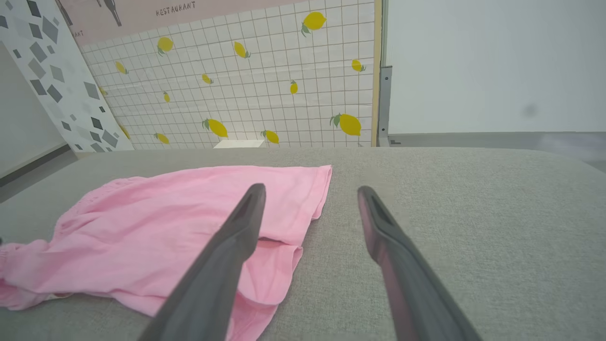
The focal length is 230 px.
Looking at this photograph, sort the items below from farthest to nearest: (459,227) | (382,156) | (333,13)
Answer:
(333,13), (382,156), (459,227)

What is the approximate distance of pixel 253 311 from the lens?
188mm

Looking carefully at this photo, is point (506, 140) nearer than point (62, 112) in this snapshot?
Yes

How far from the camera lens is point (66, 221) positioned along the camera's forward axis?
264mm

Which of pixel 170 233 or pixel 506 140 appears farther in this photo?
pixel 506 140

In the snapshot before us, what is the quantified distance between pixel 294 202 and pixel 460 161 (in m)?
0.251

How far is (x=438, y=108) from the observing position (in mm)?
923

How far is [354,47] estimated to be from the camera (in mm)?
748

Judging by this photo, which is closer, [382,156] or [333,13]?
[382,156]

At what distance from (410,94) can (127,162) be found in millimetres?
942

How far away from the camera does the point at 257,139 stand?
3.378 feet

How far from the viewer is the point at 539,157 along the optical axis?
0.332m

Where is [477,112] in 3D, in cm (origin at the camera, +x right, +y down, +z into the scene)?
(67.0, -21.9, 89.7)

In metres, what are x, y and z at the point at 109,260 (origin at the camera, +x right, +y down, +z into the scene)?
(-0.190, 0.089, 0.222)

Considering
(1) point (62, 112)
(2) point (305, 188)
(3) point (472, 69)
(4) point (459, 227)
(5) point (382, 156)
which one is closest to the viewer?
(4) point (459, 227)

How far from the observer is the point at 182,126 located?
109.0 cm

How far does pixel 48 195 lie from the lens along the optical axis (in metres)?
0.411

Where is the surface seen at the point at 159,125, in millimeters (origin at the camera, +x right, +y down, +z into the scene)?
(-703, -212, 1122)

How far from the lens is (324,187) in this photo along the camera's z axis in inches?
12.40

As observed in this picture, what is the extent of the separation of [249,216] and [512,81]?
1098 mm

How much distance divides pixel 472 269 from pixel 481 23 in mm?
896

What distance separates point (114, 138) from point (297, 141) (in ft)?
3.406

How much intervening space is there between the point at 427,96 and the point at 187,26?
3.074 ft
